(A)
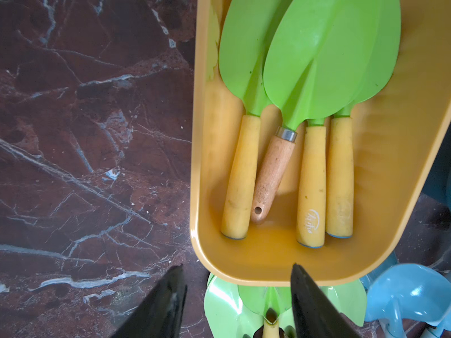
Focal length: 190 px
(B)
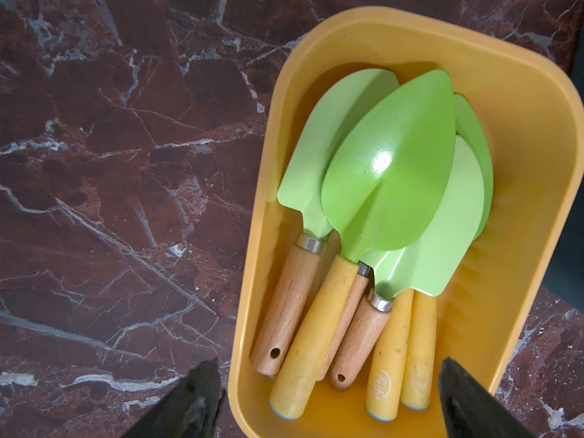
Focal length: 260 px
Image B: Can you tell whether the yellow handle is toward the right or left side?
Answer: right
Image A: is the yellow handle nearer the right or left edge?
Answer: right
